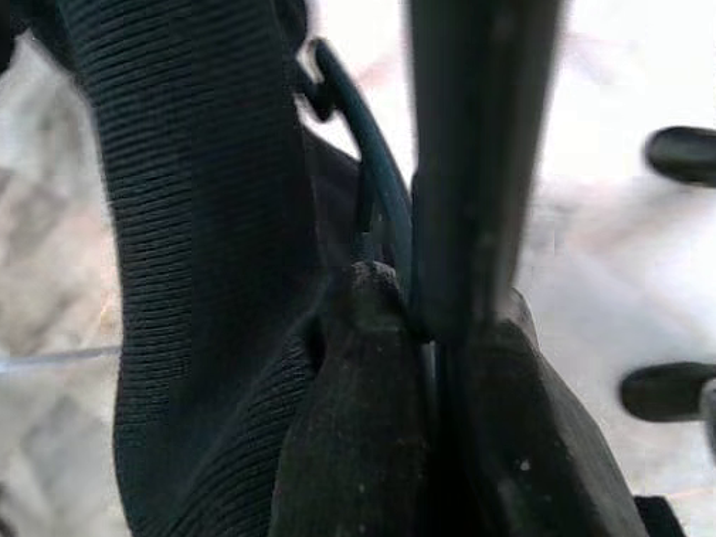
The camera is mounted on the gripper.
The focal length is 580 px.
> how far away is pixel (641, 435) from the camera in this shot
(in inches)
27.2
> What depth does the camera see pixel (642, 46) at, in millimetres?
712
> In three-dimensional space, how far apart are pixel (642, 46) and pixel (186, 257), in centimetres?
78.6
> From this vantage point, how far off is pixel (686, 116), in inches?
27.1
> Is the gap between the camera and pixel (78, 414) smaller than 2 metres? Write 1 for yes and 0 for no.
1
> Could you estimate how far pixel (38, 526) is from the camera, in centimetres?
100.7
